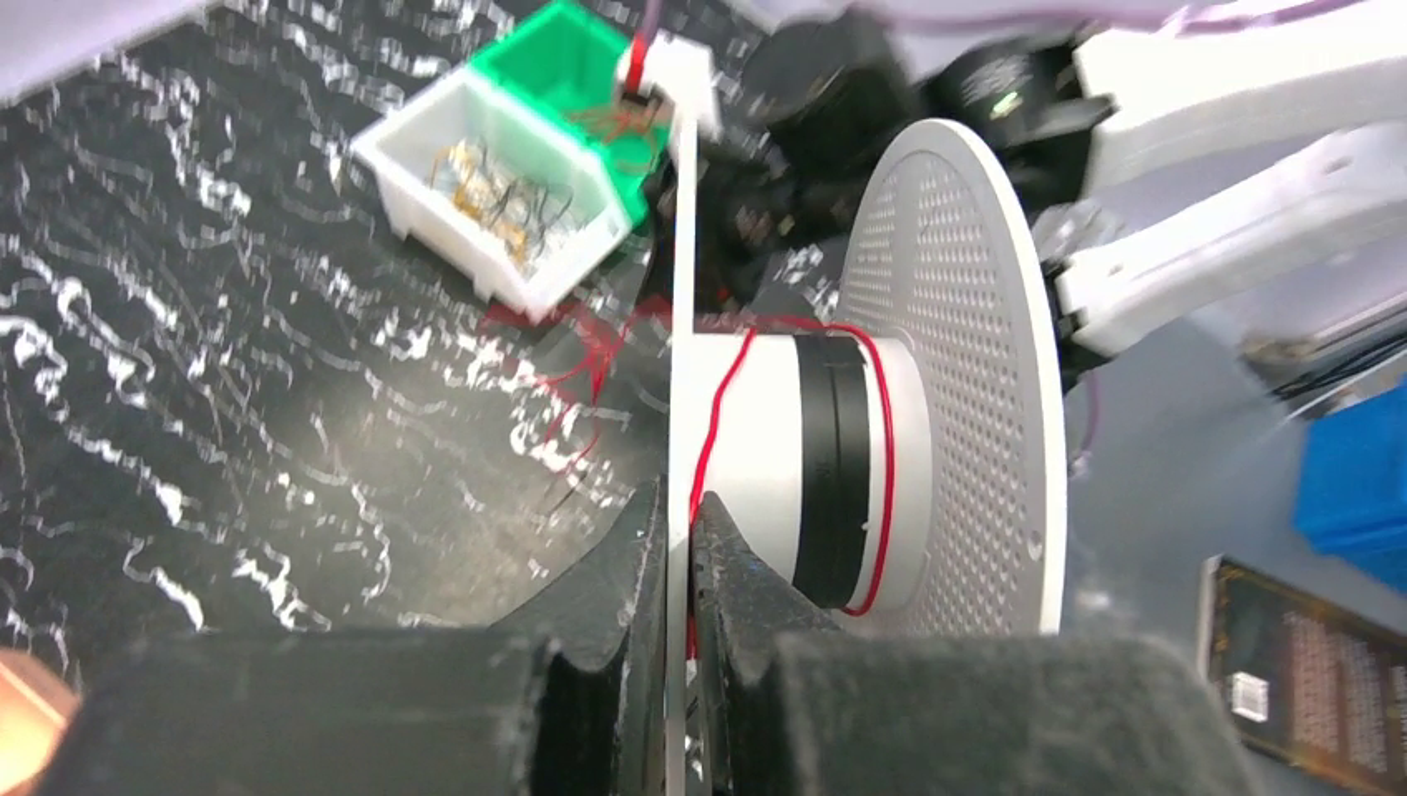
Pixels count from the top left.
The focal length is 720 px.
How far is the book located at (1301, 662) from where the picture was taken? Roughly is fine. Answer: The camera is 23 in from the book located at (1301, 662).
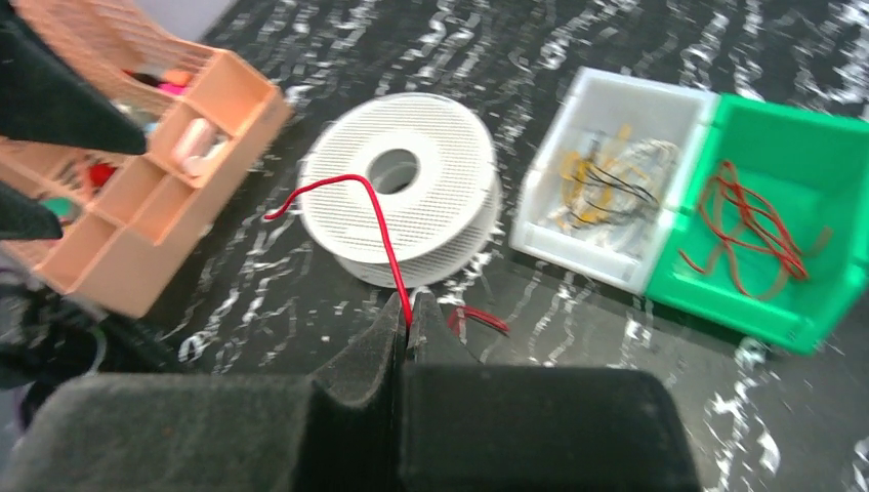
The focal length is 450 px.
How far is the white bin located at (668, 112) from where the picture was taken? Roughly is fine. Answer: The camera is 16 in from the white bin located at (668, 112).
